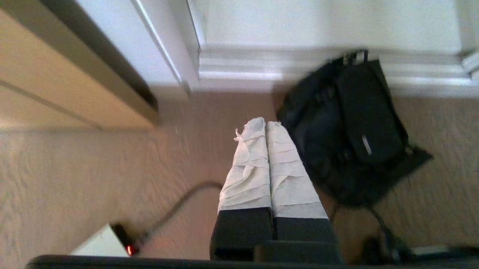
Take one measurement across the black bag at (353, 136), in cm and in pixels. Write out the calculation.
True size ~ 35.0 cm
Edge pixels: (316, 70), (386, 193)
Size in the image = sqrt((386 - 316)**2 + (193 - 70)**2) = 142 px
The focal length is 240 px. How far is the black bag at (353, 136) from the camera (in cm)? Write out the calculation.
Distance from the camera = focal length * true size / size in the image = 240 * 35.0 / 142 = 59.2 cm
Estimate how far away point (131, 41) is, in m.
0.444
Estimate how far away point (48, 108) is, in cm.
48.9
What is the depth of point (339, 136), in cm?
61.1
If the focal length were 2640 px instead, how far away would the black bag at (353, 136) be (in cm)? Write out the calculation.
Distance from the camera = focal length * true size / size in the image = 2640 * 35.0 / 142 = 650.7 cm
